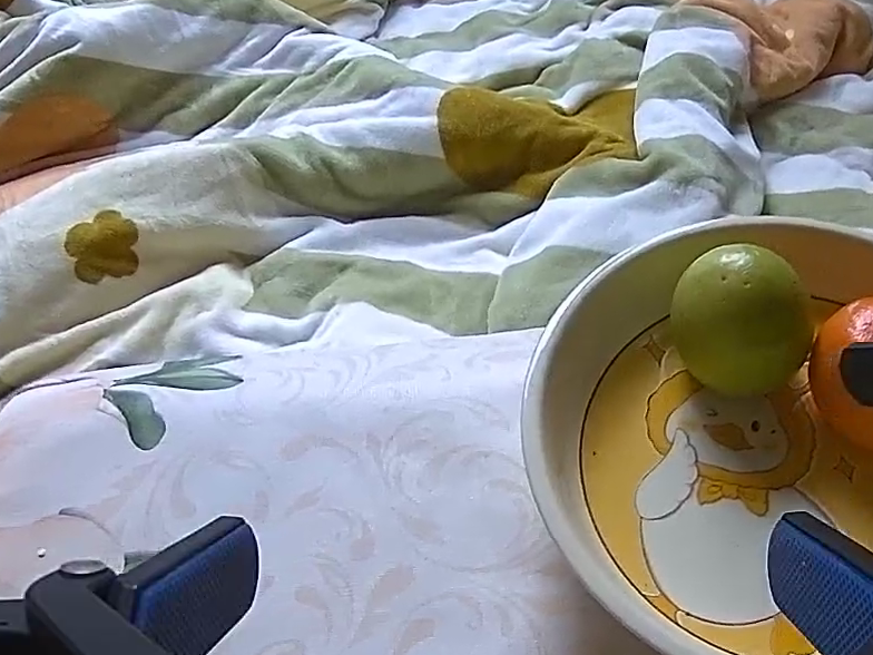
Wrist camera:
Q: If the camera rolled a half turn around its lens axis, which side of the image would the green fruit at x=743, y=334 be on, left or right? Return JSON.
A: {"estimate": "left"}
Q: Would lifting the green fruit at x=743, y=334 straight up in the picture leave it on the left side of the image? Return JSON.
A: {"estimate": "no"}
